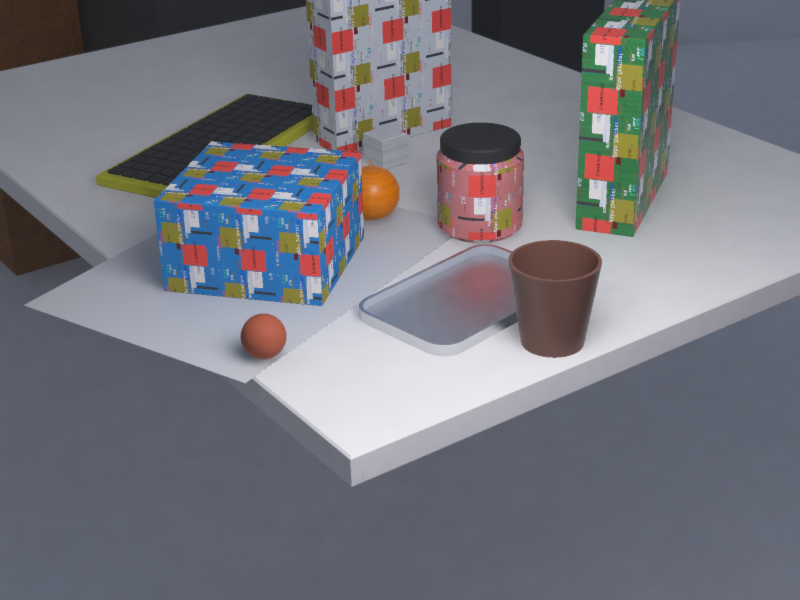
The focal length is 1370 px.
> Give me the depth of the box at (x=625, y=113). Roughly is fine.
4 feet
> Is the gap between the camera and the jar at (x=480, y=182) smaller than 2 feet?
no
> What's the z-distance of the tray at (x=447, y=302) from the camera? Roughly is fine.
4 feet
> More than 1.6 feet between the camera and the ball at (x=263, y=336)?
yes
